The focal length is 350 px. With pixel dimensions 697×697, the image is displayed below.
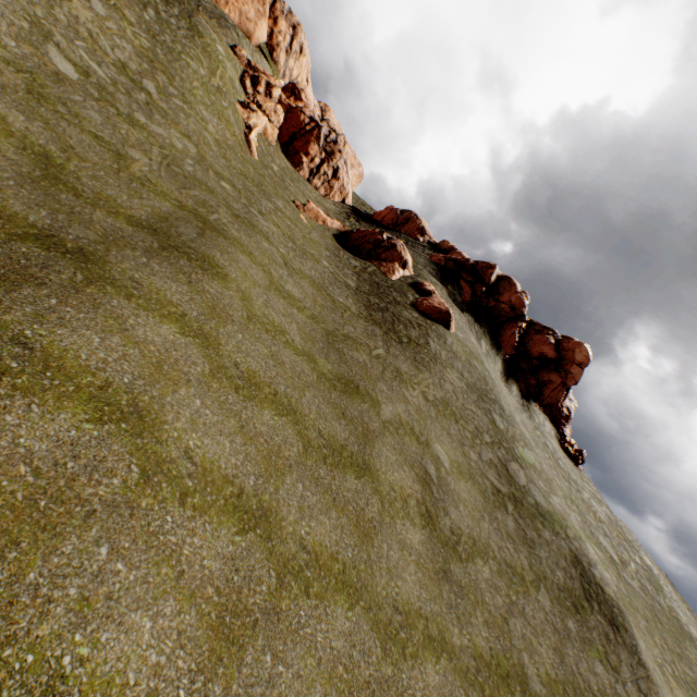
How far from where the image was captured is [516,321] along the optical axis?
31.0m

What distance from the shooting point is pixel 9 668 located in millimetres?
3260

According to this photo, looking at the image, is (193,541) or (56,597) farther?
(193,541)

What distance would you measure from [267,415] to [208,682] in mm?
4877

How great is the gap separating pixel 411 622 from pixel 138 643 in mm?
6403

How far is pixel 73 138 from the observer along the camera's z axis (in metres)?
10.7

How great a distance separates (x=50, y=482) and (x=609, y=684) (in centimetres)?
1746

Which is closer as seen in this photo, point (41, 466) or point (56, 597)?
point (56, 597)

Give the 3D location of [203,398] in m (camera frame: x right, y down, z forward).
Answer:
(-3.02, 1.03, 7.23)

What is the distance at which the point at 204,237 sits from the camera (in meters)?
11.8

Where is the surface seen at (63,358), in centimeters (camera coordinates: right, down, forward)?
(-441, 16, 540)

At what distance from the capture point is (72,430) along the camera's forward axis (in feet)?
16.0

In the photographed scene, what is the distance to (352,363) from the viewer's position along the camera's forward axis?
14000 mm

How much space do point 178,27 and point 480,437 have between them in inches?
1183

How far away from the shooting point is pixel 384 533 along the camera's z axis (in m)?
9.33

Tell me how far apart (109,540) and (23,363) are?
9.11 ft

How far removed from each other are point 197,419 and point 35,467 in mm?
2634

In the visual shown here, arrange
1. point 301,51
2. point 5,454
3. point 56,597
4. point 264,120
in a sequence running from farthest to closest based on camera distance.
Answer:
point 301,51 > point 264,120 > point 5,454 > point 56,597

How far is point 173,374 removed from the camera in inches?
274

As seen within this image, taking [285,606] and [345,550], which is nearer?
[285,606]

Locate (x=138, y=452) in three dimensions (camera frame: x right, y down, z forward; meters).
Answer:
(-3.23, 1.60, 5.37)

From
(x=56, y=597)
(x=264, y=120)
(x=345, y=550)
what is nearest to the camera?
(x=56, y=597)

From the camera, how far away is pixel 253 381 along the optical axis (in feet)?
29.5
